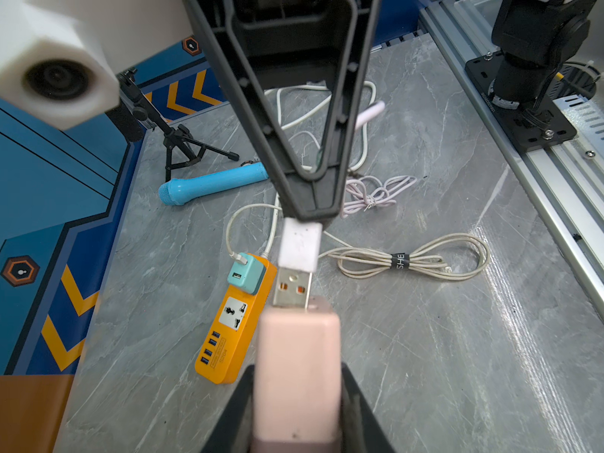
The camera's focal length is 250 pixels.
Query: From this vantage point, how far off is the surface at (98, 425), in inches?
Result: 14.6 in
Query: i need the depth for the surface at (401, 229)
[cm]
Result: 35.9 cm
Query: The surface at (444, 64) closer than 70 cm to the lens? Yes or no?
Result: Yes
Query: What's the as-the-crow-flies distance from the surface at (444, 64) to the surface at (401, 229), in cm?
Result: 31.6 cm
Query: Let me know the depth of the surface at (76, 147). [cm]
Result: 50.3 cm
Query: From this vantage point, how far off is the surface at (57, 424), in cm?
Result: 40.6 cm
